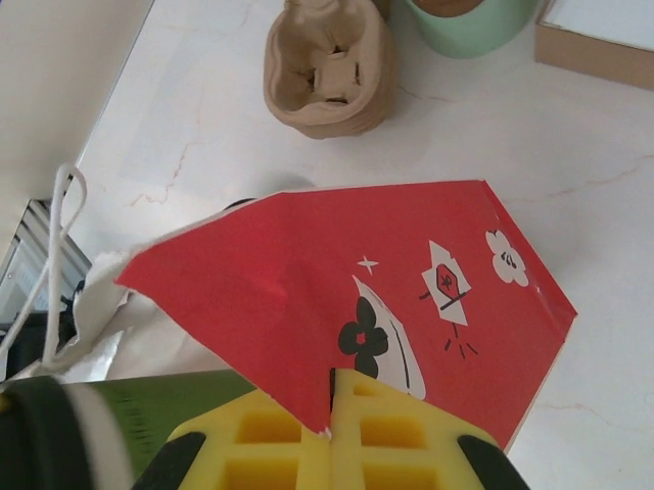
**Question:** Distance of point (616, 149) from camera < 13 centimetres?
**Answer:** no

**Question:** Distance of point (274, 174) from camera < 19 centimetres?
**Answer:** no

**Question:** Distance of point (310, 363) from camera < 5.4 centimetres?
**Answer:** no

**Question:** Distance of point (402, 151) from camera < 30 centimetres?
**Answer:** no

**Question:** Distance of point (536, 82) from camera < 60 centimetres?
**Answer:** yes

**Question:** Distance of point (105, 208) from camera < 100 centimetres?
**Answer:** yes

